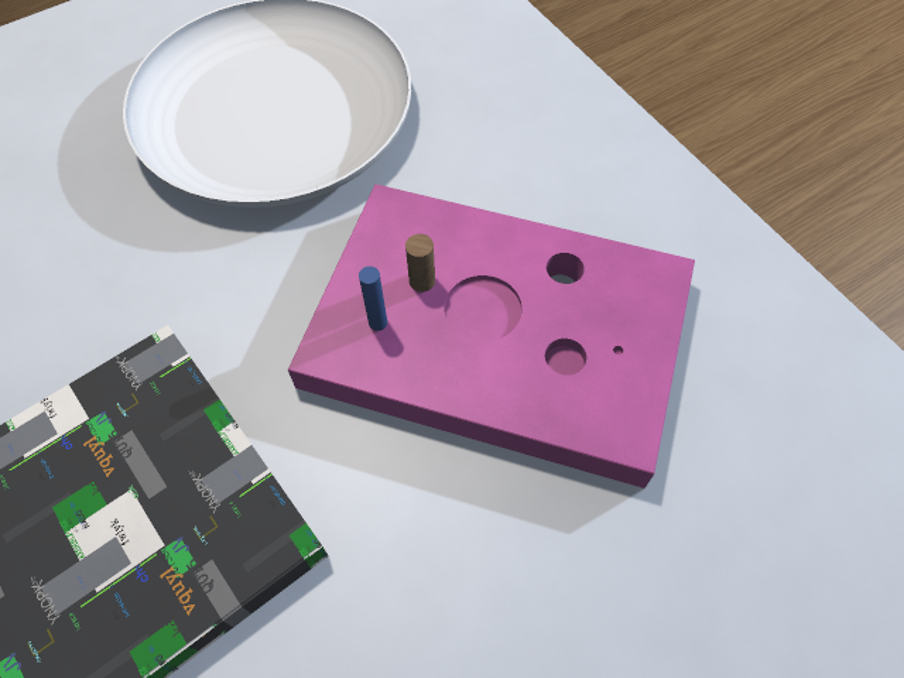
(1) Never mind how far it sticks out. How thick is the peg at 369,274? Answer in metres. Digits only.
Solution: 0.01
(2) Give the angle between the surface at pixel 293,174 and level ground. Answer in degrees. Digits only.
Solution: 0
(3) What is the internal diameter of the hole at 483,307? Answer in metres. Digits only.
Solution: 0.04
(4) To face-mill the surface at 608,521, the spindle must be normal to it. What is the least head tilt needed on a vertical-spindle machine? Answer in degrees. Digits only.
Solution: 0
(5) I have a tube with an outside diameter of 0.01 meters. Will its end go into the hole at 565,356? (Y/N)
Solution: Y
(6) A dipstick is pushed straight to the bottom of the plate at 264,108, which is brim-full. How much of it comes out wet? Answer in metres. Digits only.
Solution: 0.02
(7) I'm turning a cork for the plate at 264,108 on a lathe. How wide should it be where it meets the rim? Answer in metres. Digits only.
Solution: 0.17
